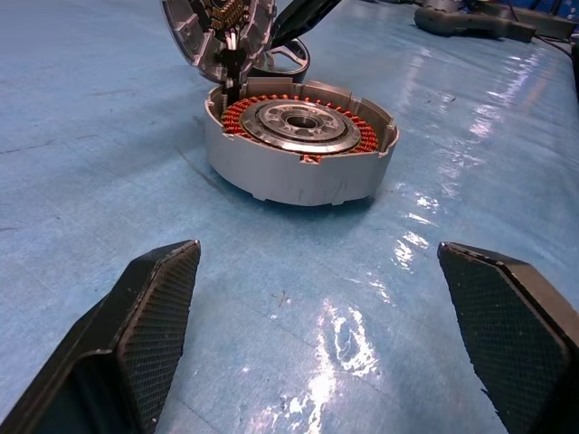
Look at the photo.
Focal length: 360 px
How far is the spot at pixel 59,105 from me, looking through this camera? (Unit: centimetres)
20.0 cm
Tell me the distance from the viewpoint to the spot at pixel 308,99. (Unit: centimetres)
20.2 cm
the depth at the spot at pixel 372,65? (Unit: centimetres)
38.8 cm
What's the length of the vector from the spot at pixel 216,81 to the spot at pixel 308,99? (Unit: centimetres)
5.4 cm
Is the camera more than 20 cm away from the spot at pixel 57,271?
No
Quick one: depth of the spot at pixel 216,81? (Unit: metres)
0.176 m
